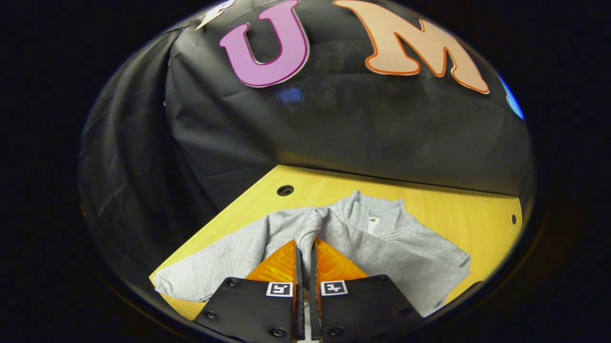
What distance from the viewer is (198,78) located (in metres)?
0.32

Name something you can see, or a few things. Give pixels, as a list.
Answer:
- yellow wooden table (458, 214)
- grey zip-front garment (401, 252)

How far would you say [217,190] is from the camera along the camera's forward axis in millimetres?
676

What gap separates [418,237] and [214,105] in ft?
2.27

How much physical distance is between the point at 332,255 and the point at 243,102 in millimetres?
472

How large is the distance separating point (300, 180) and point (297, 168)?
78mm

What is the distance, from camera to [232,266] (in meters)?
0.23

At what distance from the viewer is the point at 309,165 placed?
0.51 meters

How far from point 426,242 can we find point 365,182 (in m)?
0.26

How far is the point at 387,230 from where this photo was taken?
26.0 centimetres

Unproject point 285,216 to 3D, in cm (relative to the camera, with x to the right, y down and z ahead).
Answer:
(-4.8, 10.8, 34.5)

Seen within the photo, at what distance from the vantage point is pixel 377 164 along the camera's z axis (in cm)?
37.7

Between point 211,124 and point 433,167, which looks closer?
point 433,167

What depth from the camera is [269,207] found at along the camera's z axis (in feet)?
1.35

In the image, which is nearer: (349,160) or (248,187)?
(349,160)

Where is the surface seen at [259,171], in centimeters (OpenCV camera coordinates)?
(-18.3, -1.6, 58.1)

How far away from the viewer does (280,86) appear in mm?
324
